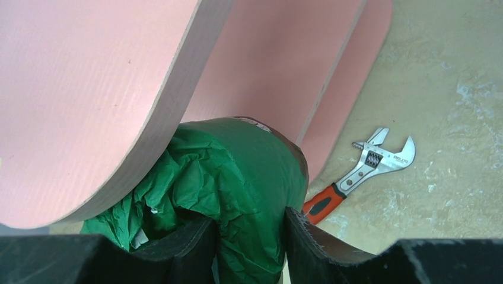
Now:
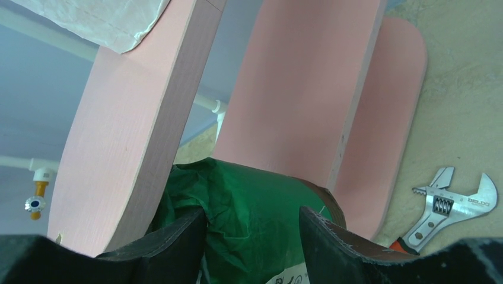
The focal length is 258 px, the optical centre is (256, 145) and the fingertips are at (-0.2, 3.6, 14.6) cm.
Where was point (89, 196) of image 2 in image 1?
[52, 116]
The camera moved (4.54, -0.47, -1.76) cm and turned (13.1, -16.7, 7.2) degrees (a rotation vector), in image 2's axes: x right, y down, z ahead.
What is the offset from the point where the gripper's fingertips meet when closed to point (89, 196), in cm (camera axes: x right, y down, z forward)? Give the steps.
Same point in image 1: (52, 116)
Lens distortion: small
Corrected for the turn = (52, 116) rotated by (-13.1, 16.7, -7.2) degrees = (154, 193)
Shift in x = 154 - 89 = 65 px
Pixels from centre = 154 - 256 = -102 px
Depth = (focal length * move right - pixels from centre * move ahead) / shift = (258 * 4.54 - (-102) * (-1.76)) / 65 = (1171.32 - 179.52) / 65 = 991.8 / 65 = 15.3 cm
Right of the camera ~ -10.1 cm
Down from the camera ~ 3.1 cm
From the fingertips = (right, down, depth) - fingertips = (-10.1, 3.1, 15.3) - (-0.2, 3.6, 14.6) = (-9.9, -0.5, 0.7) cm
Between the fingers? no
